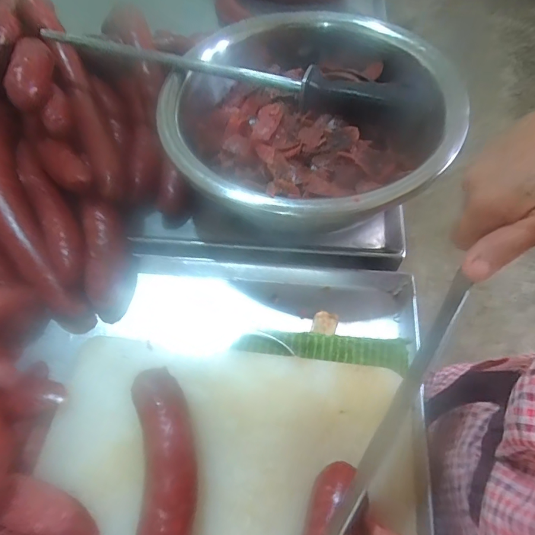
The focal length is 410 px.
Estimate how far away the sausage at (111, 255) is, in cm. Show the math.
Endpoints: (107, 203), (112, 324)
Real span ≈ 11.9 cm
Apparent span = √((112 - 107)² + (324 - 203)²) = 121 px
Distance from the camera = focal length · real span / apparent span = 410 · 11.9 / 121 = 40.3 cm
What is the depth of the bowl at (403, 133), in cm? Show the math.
Endpoints: (156, 117), (470, 117)
Real span ≈ 33.1 cm
Apparent span = 470 - 156 = 314 px
Distance from the camera = focal length · real span / apparent span = 410 · 33.1 / 314 = 43.2 cm
